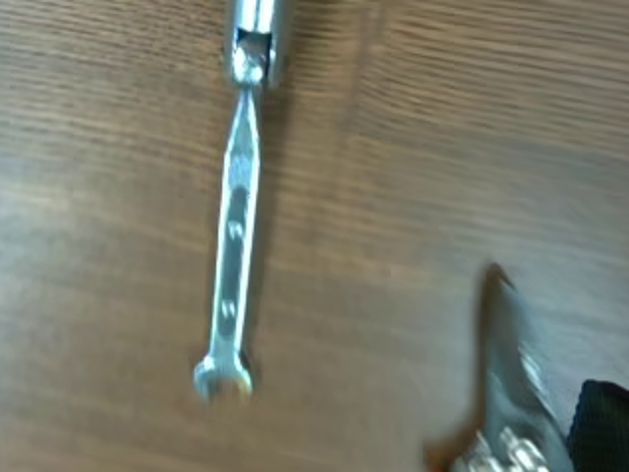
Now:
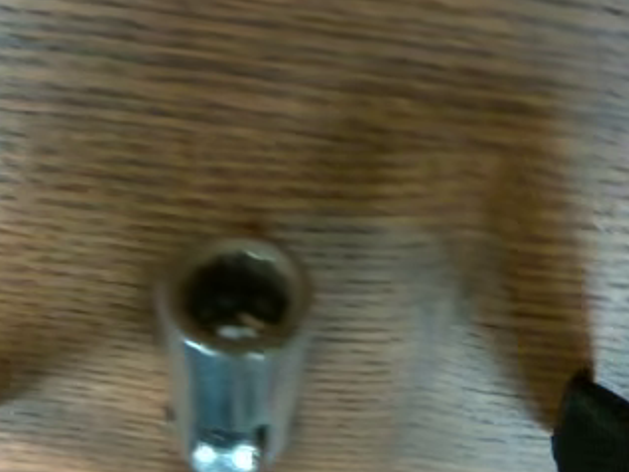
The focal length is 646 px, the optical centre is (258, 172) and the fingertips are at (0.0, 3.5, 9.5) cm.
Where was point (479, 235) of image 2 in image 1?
out of view
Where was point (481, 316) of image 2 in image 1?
[395, 24]
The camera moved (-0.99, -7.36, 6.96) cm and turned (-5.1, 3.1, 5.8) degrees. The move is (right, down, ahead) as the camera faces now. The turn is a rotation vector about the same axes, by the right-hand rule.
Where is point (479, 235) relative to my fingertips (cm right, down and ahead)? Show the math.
Same point in image 1: out of view, so can't triangulate
Depth by eye ≈ 8.2 cm
Right of the camera = (x - centre x) · depth / focal length = (479 - 258) · 8.2 / 646 = 2.8 cm
Down from the camera = (y - centre y) · depth / focal length = (235 - 172) · 8.2 / 646 = 0.8 cm
Offset = (right, down, depth) - fingertips = (2.8, 0.8, 8.2) - (0.0, 3.5, 9.5) = (2.8, -2.7, -1.3) cm
Between the fingers? no
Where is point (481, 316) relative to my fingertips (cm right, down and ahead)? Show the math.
Same point in image 1: (395, 24)
Lens distortion: small
With the camera's turn undone = (395, 24) rotated by (5.1, -3.1, -5.8) degrees = (343, -48)
Shift in y = -48 - 316 = -364 px
Pixels from centre = -48 - 172 = -220 px
Depth = (focal length · move down - pixels from centre · move ahead) / shift = (646 · (-7.36) - (-220) · 6.96) / (-364) = (-4754.56 - (-1531.2)) / (-364) = -3223.36 / (-364) = 8.9 cm
Right of the camera = (x - centre x) · depth / focal length = (481 - 258) · 8.9 / 646 = 3.1 cm
Down from the camera = (y - centre y) · depth / focal length = (316 - 172) · 8.9 / 646 = 2.0 cm
Offset = (right, down, depth) - fingertips = (3.1, 2.0, 8.9) - (0.0, 3.5, 9.5) = (3.1, -1.5, -0.6) cm
Between the fingers? maybe
